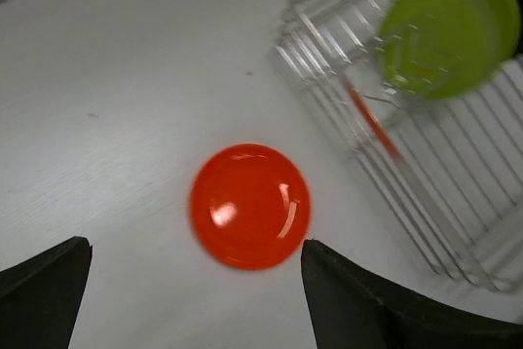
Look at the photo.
**Question:** From this photo, how wide is the orange plate at (249, 196)?
**Answer:** 5.9 in

**Question:** Which one is deeper in the image, the dish rack at (462, 144) or the orange plate at (249, 196)?
**Answer:** the dish rack

